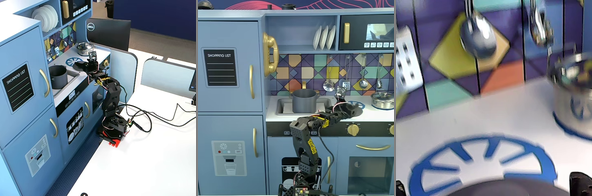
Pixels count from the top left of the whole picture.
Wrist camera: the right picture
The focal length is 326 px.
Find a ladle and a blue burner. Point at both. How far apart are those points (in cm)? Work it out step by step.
Ladle: pixel (477, 37), depth ≈ 27.4 cm
Blue burner: pixel (445, 163), depth ≈ 22.6 cm
Difference across the image ≈ 10.2 cm
Depth difference = 27.4 - 22.6 = 4.8 cm
Straight-line distance = √(difference across the image² + depth difference²) = √(10.2² + 4.8²) = 11.3 cm
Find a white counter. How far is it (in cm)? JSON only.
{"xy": [519, 114], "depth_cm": 29.9}
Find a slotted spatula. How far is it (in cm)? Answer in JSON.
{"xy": [397, 62], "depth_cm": 26.1}
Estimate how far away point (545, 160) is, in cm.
22.8
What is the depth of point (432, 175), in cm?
21.4
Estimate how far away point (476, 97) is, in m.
0.338
